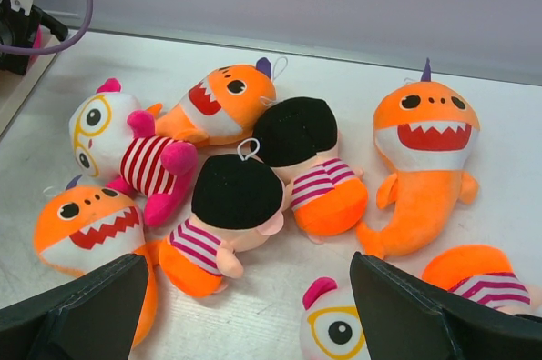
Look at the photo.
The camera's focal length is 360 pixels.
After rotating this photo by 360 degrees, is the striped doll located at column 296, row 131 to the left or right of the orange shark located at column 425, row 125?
left
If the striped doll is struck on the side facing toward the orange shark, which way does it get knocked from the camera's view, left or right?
left
